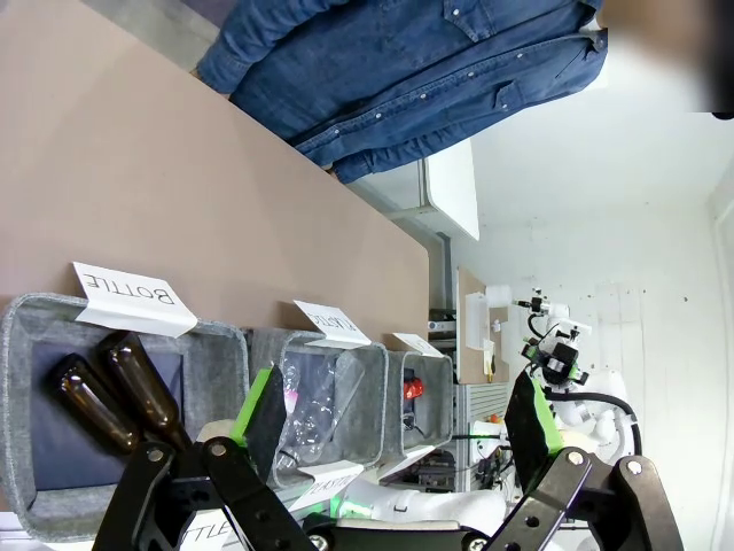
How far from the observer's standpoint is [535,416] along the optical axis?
0.115m

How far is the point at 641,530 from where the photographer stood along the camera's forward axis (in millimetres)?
67

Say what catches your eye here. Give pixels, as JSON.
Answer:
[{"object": "red can", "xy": [412, 389]}]

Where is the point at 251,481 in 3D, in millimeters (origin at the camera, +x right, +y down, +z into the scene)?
(-28, 42, 85)

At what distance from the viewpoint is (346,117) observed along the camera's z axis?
68.6cm

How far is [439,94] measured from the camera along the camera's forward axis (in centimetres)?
62.1

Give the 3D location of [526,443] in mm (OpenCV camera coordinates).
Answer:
(47, 46, 118)

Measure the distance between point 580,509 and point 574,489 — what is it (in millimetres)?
14

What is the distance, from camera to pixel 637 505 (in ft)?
0.238

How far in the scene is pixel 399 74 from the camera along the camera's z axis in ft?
1.948

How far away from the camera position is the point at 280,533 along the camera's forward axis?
0.234 ft

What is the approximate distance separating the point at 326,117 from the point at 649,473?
0.742 meters

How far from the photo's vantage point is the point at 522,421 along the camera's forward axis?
0.410ft
